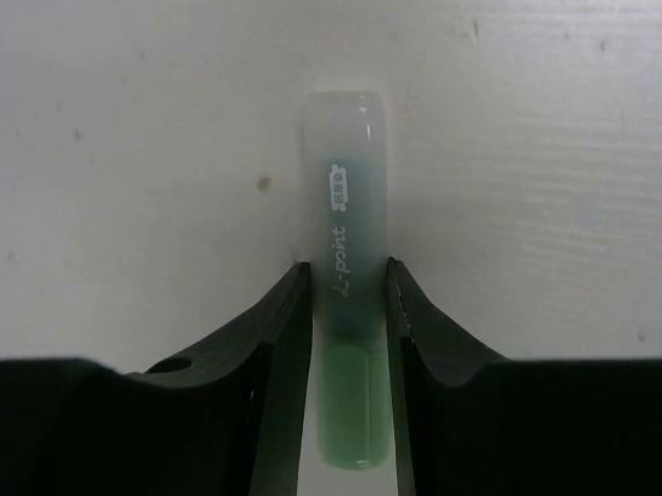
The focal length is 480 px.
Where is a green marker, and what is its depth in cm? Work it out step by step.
Position in the image: (343, 127)
Edges: (343, 92), (351, 469)
Size in pixels = √((351 - 343)² + (469 - 92)²) = 377 px
Real size ≈ 11.5 cm
Distance = focal length × real size / size in pixels = 480 × 11.5 / 377 = 14.6 cm
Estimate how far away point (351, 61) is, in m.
0.14
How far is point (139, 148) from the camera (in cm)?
16.1
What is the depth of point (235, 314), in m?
0.17
